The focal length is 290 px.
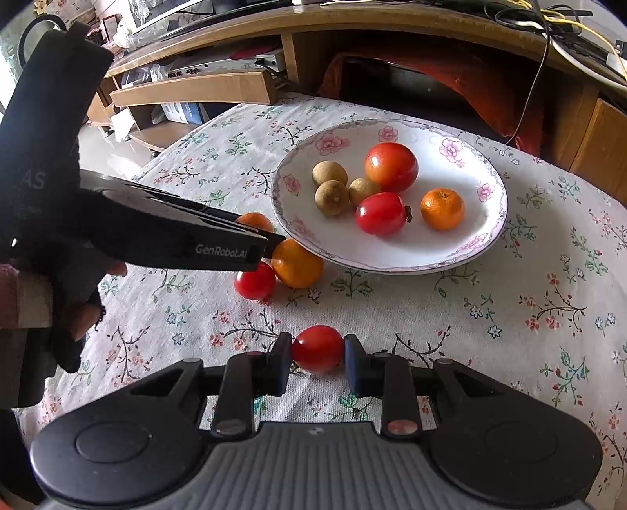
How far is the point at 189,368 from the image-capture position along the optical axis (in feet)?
0.264

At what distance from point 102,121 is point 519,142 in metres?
1.619

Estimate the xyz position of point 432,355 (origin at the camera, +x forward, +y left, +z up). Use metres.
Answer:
(0.159, -0.070, -0.050)

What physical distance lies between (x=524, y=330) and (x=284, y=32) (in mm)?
436

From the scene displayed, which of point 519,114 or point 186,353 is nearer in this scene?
point 186,353

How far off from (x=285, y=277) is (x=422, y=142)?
0.184 metres

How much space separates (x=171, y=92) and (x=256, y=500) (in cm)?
65.6

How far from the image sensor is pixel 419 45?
0.324 meters

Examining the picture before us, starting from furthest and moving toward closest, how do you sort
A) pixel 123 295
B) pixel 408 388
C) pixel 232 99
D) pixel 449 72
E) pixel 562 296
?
1. pixel 232 99
2. pixel 449 72
3. pixel 123 295
4. pixel 562 296
5. pixel 408 388

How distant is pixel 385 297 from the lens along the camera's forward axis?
0.613 ft

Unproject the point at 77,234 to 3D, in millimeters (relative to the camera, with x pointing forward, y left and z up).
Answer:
(86, 95, 15)

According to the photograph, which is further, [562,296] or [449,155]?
[449,155]

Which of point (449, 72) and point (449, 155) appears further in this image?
point (449, 72)

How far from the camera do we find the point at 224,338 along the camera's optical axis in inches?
7.34

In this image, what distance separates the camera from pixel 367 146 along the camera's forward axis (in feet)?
0.845

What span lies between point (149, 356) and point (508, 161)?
0.376 metres

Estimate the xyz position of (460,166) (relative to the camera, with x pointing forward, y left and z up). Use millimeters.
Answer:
(221, -126, 93)

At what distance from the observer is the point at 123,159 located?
1.210m

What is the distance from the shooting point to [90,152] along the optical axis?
134.3cm

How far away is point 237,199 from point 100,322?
0.558 ft

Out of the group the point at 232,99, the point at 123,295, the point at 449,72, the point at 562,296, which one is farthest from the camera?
the point at 232,99

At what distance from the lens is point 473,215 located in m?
0.194

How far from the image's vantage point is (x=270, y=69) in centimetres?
32.5
